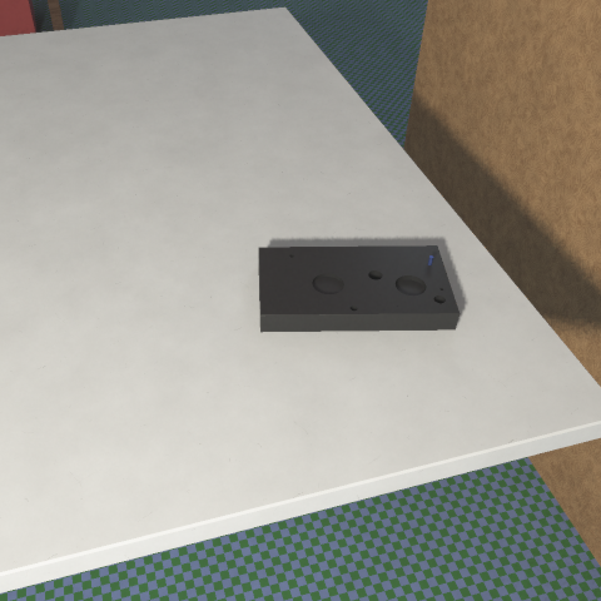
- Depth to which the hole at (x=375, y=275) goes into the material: 1.0cm
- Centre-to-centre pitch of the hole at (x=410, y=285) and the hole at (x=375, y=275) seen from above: 3.9cm
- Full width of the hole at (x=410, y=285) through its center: 3.3cm
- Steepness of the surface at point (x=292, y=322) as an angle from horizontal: 90 degrees
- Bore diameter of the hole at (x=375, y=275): 1.5cm
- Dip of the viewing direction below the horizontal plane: 43 degrees
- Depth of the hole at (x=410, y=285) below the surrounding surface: 0.6cm
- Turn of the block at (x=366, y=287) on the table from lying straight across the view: 3 degrees
